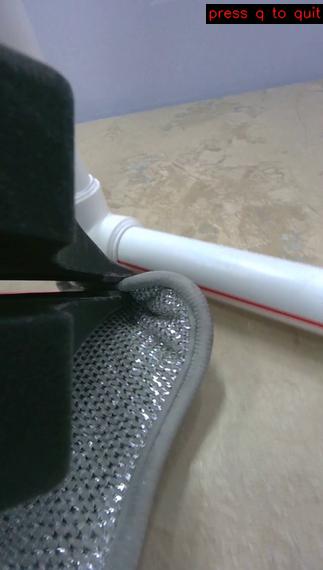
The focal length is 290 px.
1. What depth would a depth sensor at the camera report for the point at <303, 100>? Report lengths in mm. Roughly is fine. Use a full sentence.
From the viewpoint of this photo, the point at <303, 100> is 346 mm away.
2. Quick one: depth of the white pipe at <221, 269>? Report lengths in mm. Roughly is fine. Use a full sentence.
The image puts the white pipe at <221, 269> at a depth of 128 mm.
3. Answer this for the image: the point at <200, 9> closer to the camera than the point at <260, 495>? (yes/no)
No.
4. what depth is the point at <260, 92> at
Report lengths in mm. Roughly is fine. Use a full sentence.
Looking through the camera, the point at <260, 92> is about 408 mm away.
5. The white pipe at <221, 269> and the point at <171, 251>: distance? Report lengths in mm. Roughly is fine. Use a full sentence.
The 3D distance between the white pipe at <221, 269> and the point at <171, 251> comes to 28 mm.
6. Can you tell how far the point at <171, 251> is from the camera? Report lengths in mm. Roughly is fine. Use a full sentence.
The distance between the lens and the point at <171, 251> is 143 mm.
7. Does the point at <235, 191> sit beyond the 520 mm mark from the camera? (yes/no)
No.
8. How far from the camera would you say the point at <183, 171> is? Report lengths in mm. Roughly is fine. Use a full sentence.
The estimated depth of the point at <183, 171> from the camera is 268 mm.
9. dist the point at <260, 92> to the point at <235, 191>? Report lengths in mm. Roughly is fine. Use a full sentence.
The real-world distance between the point at <260, 92> and the point at <235, 191> is approximately 289 mm.
